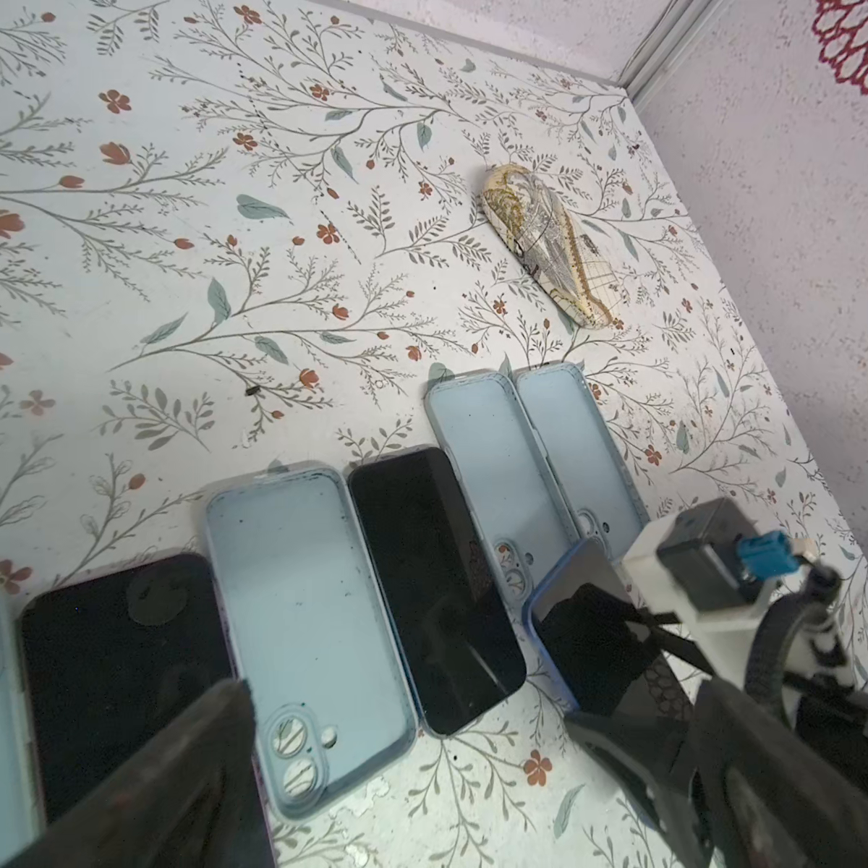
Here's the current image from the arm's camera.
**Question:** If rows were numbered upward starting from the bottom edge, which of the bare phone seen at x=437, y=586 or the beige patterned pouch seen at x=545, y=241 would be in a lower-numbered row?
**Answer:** the bare phone

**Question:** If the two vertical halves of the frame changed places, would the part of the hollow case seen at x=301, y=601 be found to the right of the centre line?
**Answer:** yes

